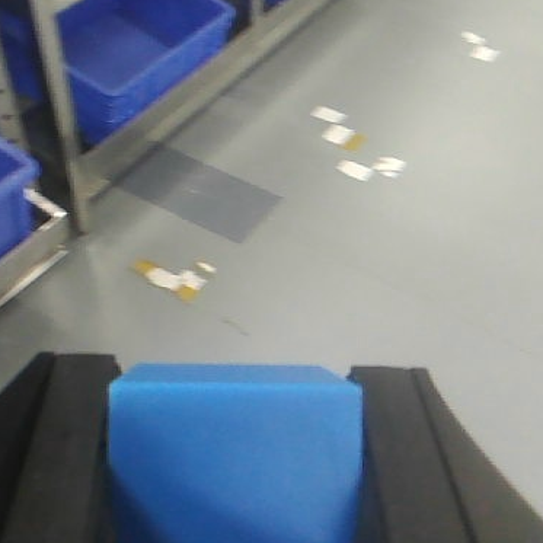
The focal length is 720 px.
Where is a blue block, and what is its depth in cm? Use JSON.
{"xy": [236, 457], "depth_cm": 10.6}
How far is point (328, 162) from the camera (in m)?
1.635
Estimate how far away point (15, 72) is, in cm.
145.3
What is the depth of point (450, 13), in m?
2.074
